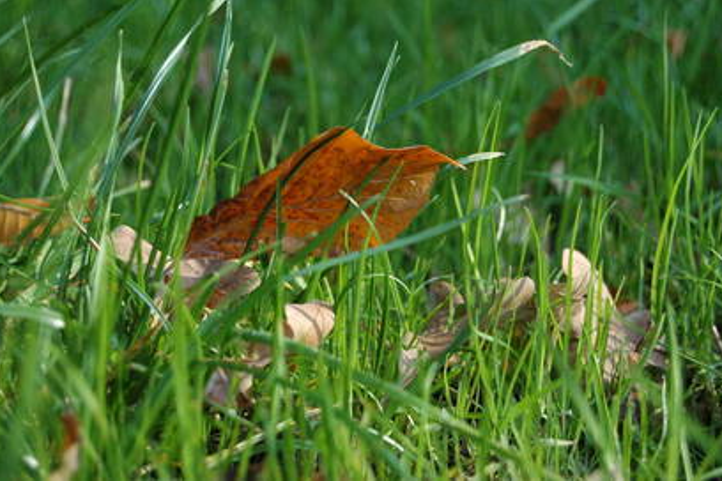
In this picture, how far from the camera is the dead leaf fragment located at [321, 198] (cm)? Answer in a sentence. Relative to the camera, the dead leaf fragment located at [321, 198] sits at a depth of 56cm.
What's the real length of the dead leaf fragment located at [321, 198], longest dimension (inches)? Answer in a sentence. End to end, the dead leaf fragment located at [321, 198] spans about 3in.
